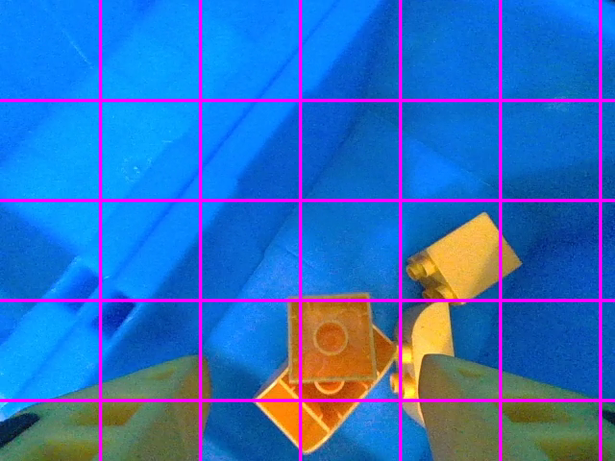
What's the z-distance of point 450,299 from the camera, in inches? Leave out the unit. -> 7.2
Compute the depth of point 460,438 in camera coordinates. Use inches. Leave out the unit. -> 2.8
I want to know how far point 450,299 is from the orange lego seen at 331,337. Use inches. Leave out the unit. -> 2.8
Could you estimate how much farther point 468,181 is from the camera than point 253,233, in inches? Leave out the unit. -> 2.7
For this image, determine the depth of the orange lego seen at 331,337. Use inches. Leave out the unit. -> 5.7
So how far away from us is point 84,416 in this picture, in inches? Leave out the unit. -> 2.6
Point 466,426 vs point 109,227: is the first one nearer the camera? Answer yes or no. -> yes
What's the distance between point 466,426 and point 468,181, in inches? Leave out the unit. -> 7.2
